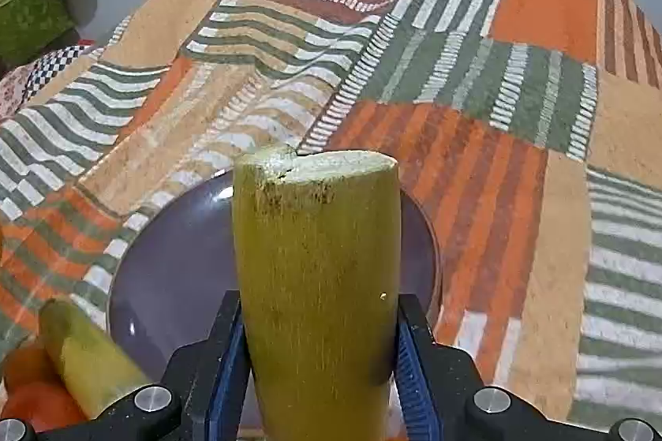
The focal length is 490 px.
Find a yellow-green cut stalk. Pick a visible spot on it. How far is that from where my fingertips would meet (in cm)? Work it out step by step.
Where the fingertips would meet: pixel (320, 325), depth: about 12.9 cm
Yellow-green cut stalk: pixel (317, 330), depth: about 9.6 cm
Ahead = object depth - fingertip depth = 9.6 - 12.9 = -3.3 cm
Right of the fingertips: about -0.1 cm
Down from the fingertips: about -0.8 cm
Total distance = sqrt(ahead^2 + right^2 + down^2) = sqrt((-3.3)^2 + (-0.1)^2 + (-0.8)^2) = 3.4 cm
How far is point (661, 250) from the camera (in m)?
0.247
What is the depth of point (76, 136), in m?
0.441
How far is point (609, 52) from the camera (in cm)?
42.3
